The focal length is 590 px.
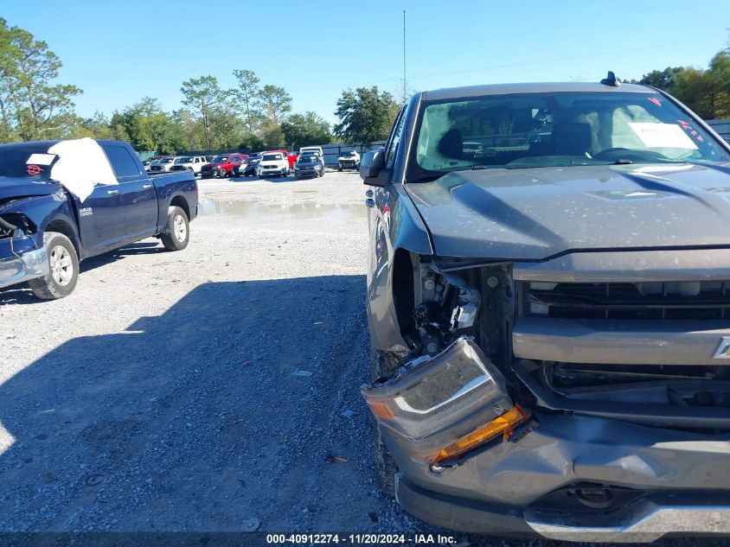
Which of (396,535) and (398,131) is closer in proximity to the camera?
(396,535)

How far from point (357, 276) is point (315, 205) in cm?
1150

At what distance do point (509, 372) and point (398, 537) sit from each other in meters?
1.01

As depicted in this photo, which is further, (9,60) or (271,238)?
(9,60)

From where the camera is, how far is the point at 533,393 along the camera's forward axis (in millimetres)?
2035

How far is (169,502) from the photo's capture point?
2948 mm

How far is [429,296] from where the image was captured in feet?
7.78

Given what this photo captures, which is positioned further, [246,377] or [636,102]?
[246,377]

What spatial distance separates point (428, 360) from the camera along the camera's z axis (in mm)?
2015

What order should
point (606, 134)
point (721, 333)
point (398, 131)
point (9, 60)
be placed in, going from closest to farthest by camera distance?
1. point (721, 333)
2. point (606, 134)
3. point (398, 131)
4. point (9, 60)

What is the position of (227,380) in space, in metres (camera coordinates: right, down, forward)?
(-1.05, 0.81, 4.49)

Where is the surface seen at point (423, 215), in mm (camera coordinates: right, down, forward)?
(242, -241, 2449)

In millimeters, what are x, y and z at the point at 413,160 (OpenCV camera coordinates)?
(293, -692, 3603)

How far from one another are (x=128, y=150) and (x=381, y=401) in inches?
327

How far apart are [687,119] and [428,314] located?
8.61 ft

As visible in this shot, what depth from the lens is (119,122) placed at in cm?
7853

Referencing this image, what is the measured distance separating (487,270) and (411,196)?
0.83 metres

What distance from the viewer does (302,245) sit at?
10.3 metres

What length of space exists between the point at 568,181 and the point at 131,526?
8.50ft

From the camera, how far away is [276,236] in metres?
11.6

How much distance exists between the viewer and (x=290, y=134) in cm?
6482

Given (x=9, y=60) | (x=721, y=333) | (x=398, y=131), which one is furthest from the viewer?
(x=9, y=60)

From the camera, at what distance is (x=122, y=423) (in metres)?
3.83
